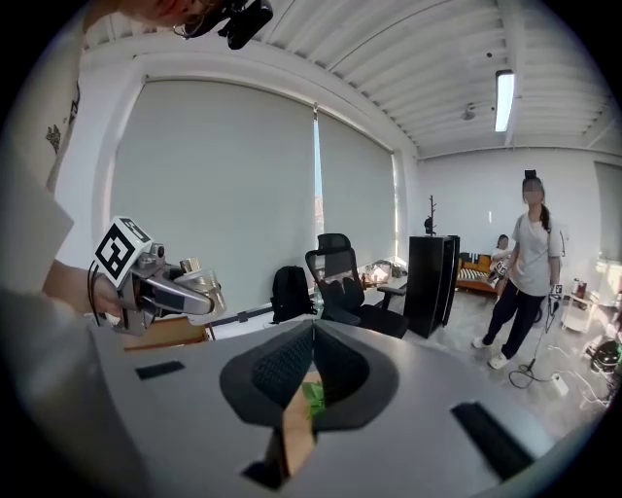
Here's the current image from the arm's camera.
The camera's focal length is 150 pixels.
### Need the farther of the point at (x=342, y=310) and the point at (x=391, y=269) from the camera. Use a full sentence.
Between the point at (x=342, y=310) and the point at (x=391, y=269), the greater distance from the camera belongs to the point at (x=391, y=269).

### Would you say the point at (x=278, y=277) or the point at (x=344, y=192) is farther from the camera? Use a full sentence.
Of the point at (x=278, y=277) and the point at (x=344, y=192), the more distant from the viewpoint is the point at (x=344, y=192).

### What's the camera's distance to the point at (x=278, y=139)? A rough figure will do. Use a full sentence.
The depth of the point at (x=278, y=139) is 1.2 meters.

### What's the depth to the point at (x=243, y=227)? A rough figure will do. Use a full sentence.
The camera sees the point at (x=243, y=227) at a depth of 1.1 meters.

### Checking: how far is the point at (x=439, y=224) from my camera right now? A rough figure will do. Use a full sentence.
The point at (x=439, y=224) has a depth from the camera of 2.7 meters.

### What's the as-the-crow-flies distance from the point at (x=278, y=277) to the point at (x=243, y=227)? A rough figure will do. Use a full sentence.
Going straight from the point at (x=278, y=277) to the point at (x=243, y=227) covers 0.5 meters.

### Measure the point at (x=439, y=224) to the point at (x=344, y=192), straight line. A rough figure will do. Use a full sentence.
The actual distance between the point at (x=439, y=224) and the point at (x=344, y=192) is close to 2.6 meters.

